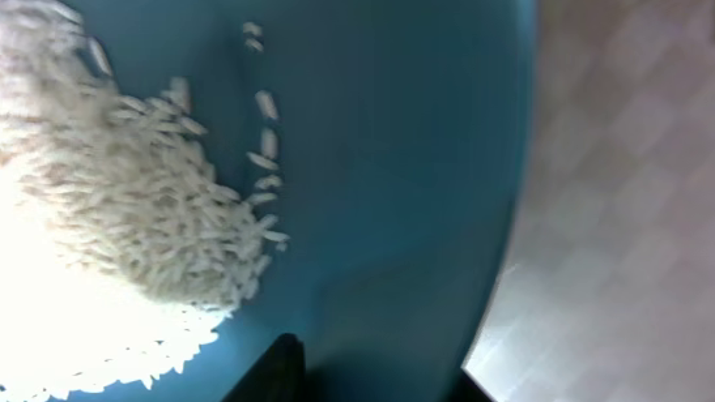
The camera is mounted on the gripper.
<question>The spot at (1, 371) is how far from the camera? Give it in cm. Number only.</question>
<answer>10.3</answer>
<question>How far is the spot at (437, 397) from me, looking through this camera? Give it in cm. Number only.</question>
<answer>6.7</answer>
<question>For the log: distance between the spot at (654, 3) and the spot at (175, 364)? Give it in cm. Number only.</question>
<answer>14.0</answer>
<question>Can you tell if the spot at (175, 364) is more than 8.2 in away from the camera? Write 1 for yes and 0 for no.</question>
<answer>0</answer>
